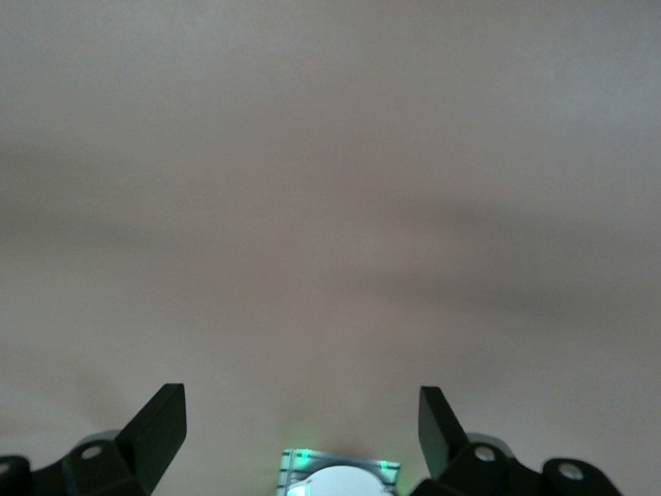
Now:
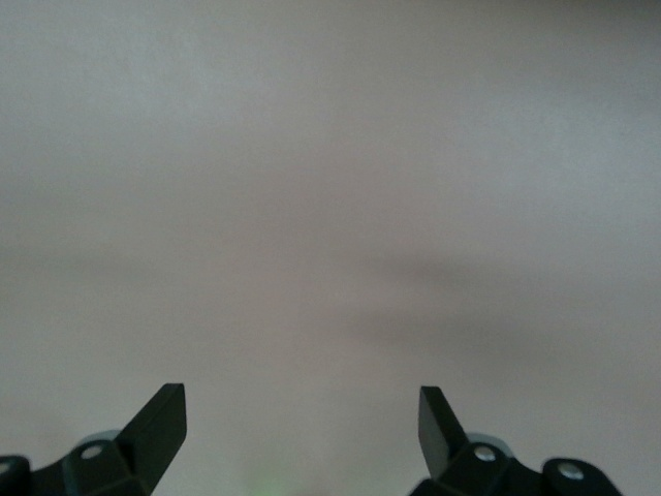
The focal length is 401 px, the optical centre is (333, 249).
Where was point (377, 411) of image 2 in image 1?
[414, 362]
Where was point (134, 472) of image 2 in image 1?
on the gripper
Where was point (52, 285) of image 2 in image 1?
[69, 234]
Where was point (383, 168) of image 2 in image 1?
[426, 92]
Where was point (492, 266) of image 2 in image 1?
[549, 205]
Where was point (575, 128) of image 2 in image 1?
out of view
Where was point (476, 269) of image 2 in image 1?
[530, 208]
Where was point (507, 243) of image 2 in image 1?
[569, 178]
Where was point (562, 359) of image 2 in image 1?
[622, 308]
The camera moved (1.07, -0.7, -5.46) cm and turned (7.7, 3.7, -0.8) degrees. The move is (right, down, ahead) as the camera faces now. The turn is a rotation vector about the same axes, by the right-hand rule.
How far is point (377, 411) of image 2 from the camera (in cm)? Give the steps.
Same point in image 1: (414, 362)
Lens distortion: small
Corrected for the turn = (414, 362) rotated by (-7.7, -3.7, 0.8) degrees = (389, 422)
Shift in x = 389 - 377 = 12 px
Pixels from centre = 389 - 333 = 56 px
Depth = (focal length * move right - pixels from centre * move ahead) / shift = (401 * 1.07 - 56 * (-5.46)) / 12 = (429.07 - (-305.76)) / 12 = 734.83 / 12 = 61.2 cm
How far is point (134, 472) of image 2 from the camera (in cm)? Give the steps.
Same point in image 1: it moves with the camera, so can't triangulate
Estimated depth ~ 11.4 cm
